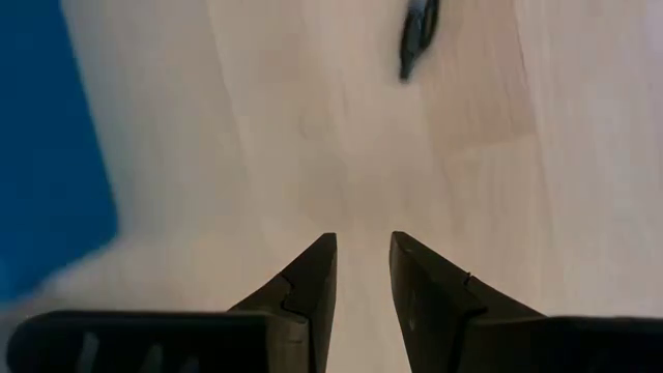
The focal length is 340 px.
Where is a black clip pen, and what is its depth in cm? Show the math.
Position in the image: (415, 24)
Edges: (402, 36), (429, 42)
Apparent span = √((429 − 402)² + (42 − 36)²) = 28 px
Physical span ≈ 1.3 cm
Depth = focal length × physical span / apparent span = 340 × 1.3 / 28 = 15.8 cm
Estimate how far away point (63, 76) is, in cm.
17.0
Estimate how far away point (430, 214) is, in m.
0.166
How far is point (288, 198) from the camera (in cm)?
17.7
